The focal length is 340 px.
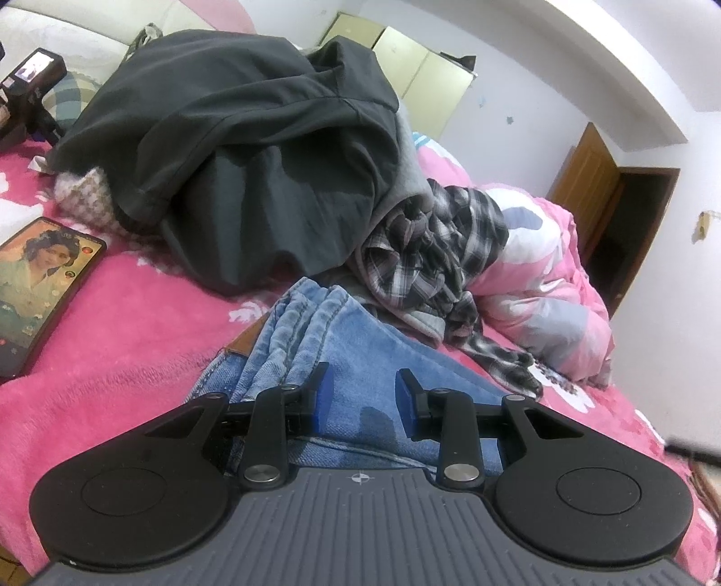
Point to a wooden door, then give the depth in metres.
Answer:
(599,180), 2.190 metres

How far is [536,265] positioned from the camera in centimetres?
63.0

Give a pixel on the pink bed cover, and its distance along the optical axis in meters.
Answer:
(134, 342), 0.159 meters

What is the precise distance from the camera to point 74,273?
160mm

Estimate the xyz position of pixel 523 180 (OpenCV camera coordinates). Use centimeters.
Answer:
(132.2, -95.9, 243.6)

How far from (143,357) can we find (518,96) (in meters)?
2.998

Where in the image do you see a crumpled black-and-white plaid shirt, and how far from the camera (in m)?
[432, 243], 0.411 m

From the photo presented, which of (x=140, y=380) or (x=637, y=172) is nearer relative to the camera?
(x=140, y=380)

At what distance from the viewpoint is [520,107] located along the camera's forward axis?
88.04 inches

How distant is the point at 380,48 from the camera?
1.778 metres

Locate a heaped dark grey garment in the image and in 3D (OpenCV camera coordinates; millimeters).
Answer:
(253,135), at (-85, -126, 232)

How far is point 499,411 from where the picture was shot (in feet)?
0.305

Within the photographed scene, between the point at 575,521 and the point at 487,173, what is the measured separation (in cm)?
280.0

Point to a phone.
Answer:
(35, 288)

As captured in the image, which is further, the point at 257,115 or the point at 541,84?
the point at 541,84

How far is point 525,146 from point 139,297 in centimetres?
289.5

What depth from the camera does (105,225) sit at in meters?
0.223

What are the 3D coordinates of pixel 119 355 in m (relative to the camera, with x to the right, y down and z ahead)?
(-0.128, 0.031, 0.143)

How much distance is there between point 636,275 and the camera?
178.1cm

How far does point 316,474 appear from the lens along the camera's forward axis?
62mm

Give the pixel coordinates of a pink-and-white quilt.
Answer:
(540, 280)

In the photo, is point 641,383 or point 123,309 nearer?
point 123,309

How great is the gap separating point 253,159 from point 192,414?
0.721ft
